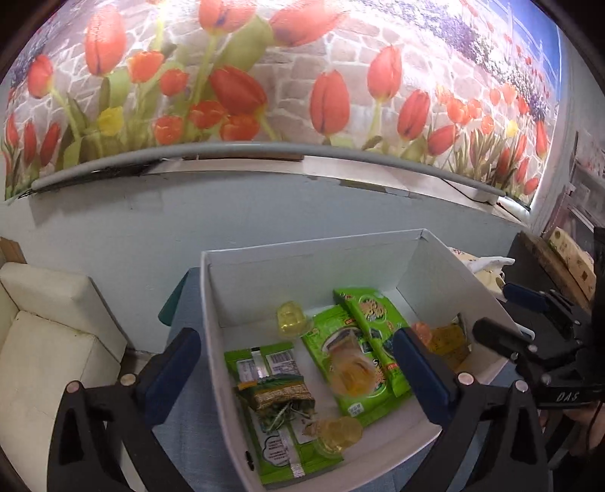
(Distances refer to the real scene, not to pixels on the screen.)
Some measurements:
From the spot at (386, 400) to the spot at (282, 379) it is 0.11 m.
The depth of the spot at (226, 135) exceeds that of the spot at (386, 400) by 0.08 m.
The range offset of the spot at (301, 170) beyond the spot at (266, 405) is 0.21 m.
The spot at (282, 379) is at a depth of 0.19 m.
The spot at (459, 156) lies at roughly 0.35 m from the camera.
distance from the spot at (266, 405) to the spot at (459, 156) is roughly 0.51 m
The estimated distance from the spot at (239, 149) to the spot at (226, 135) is 0.03 m.
